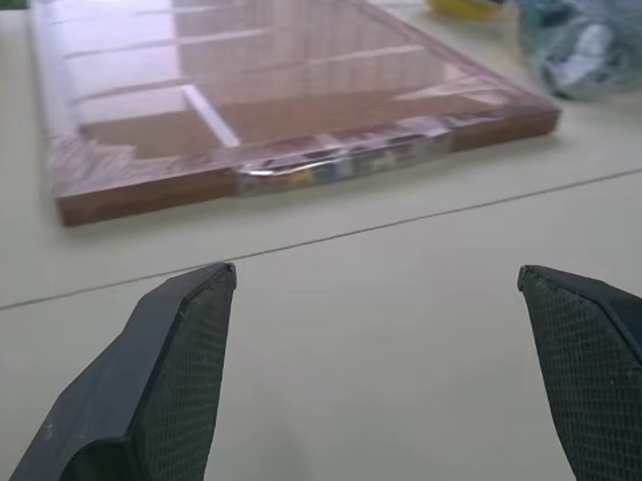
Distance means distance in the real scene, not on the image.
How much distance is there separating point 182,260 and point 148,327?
153 millimetres

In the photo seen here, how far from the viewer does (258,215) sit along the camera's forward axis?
245 millimetres

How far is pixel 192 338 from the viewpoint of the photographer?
76 millimetres

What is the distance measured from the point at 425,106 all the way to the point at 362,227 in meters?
0.117

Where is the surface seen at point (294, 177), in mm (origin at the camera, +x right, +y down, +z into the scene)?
(-13, -31, 259)

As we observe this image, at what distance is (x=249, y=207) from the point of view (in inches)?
9.81

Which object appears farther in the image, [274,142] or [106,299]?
[274,142]

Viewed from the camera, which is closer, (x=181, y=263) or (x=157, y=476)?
(x=157, y=476)

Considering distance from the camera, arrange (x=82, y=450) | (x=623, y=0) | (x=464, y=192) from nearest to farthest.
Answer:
1. (x=82, y=450)
2. (x=464, y=192)
3. (x=623, y=0)

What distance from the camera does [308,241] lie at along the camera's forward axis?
234mm

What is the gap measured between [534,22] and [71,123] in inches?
12.54

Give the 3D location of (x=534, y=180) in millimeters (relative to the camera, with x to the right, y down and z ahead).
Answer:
(116, -33, 287)

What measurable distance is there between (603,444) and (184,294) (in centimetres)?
6.3

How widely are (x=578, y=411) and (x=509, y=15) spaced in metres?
0.400

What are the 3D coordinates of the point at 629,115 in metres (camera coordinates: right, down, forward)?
(0.216, -0.088, 0.364)

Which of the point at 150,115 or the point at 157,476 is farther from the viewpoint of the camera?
the point at 150,115

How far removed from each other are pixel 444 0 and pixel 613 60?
0.185m

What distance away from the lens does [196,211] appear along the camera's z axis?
0.245 meters

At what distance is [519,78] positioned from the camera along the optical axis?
396 mm

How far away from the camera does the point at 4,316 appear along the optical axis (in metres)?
0.192

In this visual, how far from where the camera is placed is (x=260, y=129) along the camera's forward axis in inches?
11.37

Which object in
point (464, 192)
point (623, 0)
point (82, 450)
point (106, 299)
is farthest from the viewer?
point (623, 0)

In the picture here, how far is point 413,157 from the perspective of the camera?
28.7 centimetres
